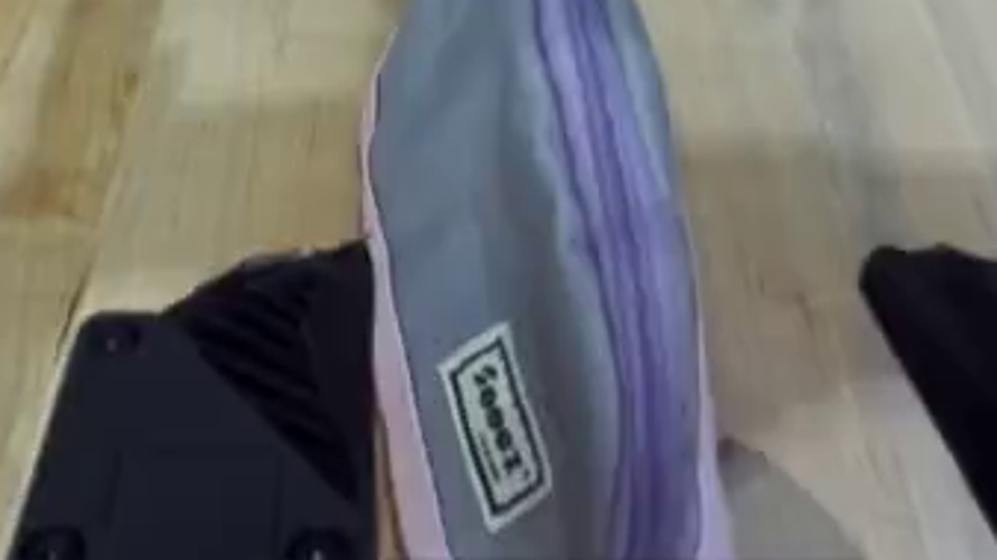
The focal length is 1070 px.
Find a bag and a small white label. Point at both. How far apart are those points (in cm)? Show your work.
Bag: at (541, 384), depth ≈ 21.1 cm
Small white label: at (508, 464), depth ≈ 21.9 cm
Gap across the image ≈ 1.8 cm
Depth gap = 21.9 − 21.1 = 0.8 cm
Distance = √(gap across the image² + depth gap²) = √(1.8² + 0.8²) = 2.0 cm
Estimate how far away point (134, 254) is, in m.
0.319
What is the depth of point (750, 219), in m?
0.334
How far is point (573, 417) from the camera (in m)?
0.203
